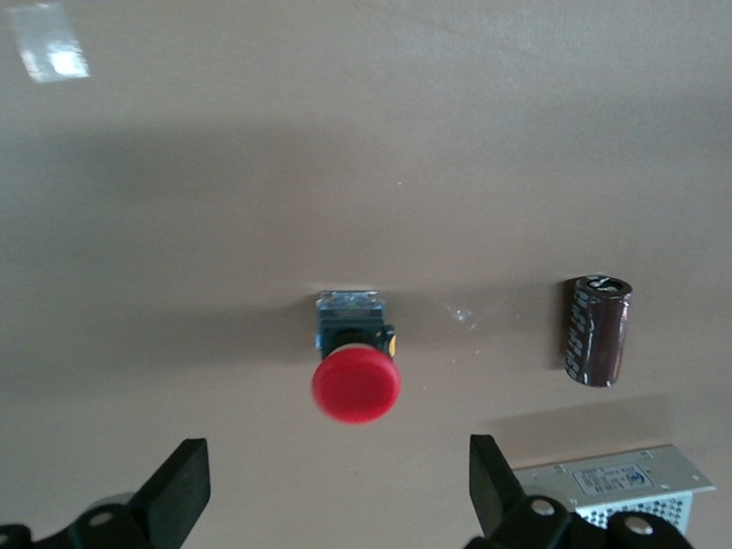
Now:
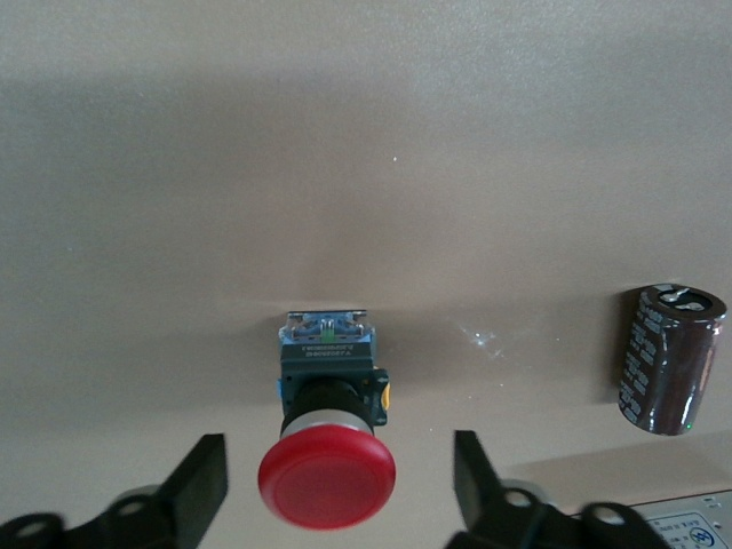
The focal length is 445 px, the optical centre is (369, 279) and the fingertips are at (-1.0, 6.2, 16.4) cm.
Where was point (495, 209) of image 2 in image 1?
[469, 219]
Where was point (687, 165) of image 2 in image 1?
[602, 190]
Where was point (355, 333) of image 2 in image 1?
[370, 304]
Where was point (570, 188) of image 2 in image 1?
[521, 204]
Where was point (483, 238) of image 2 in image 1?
[461, 239]
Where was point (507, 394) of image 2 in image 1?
[481, 359]
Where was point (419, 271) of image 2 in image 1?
[416, 262]
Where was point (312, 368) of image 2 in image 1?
[342, 324]
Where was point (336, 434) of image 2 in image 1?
[364, 353]
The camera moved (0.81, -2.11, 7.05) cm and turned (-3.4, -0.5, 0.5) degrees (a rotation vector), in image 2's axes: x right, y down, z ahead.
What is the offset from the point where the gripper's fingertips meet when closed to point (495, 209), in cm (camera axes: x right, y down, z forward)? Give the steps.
Same point in image 1: (469, 219)
Lens distortion: small
With the camera's turn undone = (469, 219) rotated by (3.4, 0.5, -0.5) degrees = (473, 191)
Parallax in x = 473 − 495 = -22 px
Pixels from centre = 473 − 369 = 104 px
Depth = (focal length × move right − pixels from centre × move ahead) ÷ parallax = (445 × 0.81 − 104 × 7.05) ÷ (-22) = (360.45 − 733.2) ÷ (-22) = -372.75 ÷ (-22) = 16.9 cm
Right of the camera = (x − centre x) × depth ÷ focal length = (495 − 369) × 16.9 ÷ 445 = 4.8 cm
Down from the camera = (y − centre y) × depth ÷ focal length = (209 − 279) × 16.9 ÷ 445 = -2.7 cm
From the fingertips = (right, down, depth) − fingertips = (4.8, -2.7, 16.9) − (-1.0, 6.2, 16.4) = (5.8, -8.9, 0.5) cm
Is that point where the fingertips would close? no
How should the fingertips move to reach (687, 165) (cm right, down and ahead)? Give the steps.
Same point in image 1: (602, 190)
Lens distortion: small
With the camera's turn undone = (602, 190) rotated by (3.4, 0.5, -0.5) degrees = (609, 160)
Parallax in x = 609 − 687 = -78 px
Pixels from centre = 609 − 369 = 240 px
Depth = (focal length × move right − pixels from centre × move ahead) ÷ parallax = (445 × 0.81 − 240 × 7.05) ÷ (-78) = (360.45 − 1692) ÷ (-78) = -1331.55 ÷ (-78) = 17.1 cm
Right of the camera ≈ 12.4 cm
Down from the camera ≈ -4.4 cm
From the fingertips = (right, down, depth) − fingertips = (12.4, -4.4, 17.1) − (-1.0, 6.2, 16.4) = (13.4, -10.6, 0.7) cm
Is that point where the fingertips would close? no
